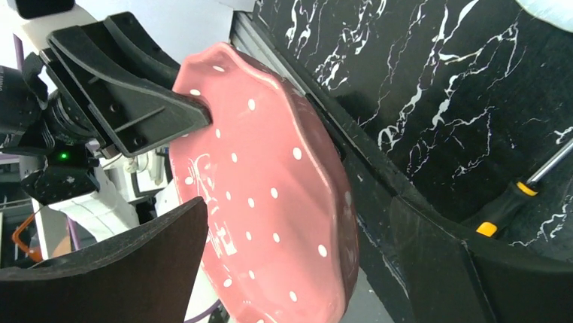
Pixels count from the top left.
How far is the screwdriver @ 495,215 from my fingertips? Tell me briefly. Answer: 201 millimetres, roughly.
How far does the pink dotted plate @ 258,163 sit to either side of the jaws? Tell me briefly. Answer: Something like 25 millimetres left.
How much does the wrist need to advance for the fingertips to be even with the pink dotted plate @ 258,163? Tell me briefly. Answer: Roughly 40 millimetres ahead of the tips.
